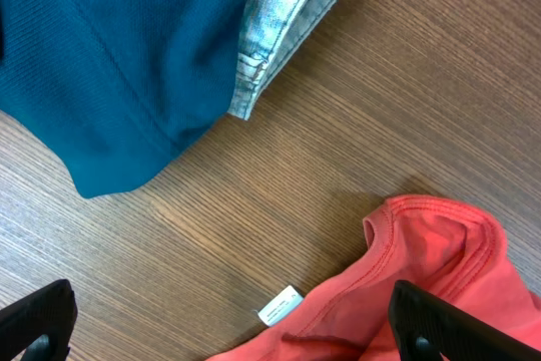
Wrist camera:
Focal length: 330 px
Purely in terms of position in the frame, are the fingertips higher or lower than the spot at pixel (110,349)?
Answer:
higher
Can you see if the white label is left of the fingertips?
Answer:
nope
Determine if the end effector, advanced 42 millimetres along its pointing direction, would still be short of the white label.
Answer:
yep
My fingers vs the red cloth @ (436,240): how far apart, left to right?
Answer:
right by 136 millimetres
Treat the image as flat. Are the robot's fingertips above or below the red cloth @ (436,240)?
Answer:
below
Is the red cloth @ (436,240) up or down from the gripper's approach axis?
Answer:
down
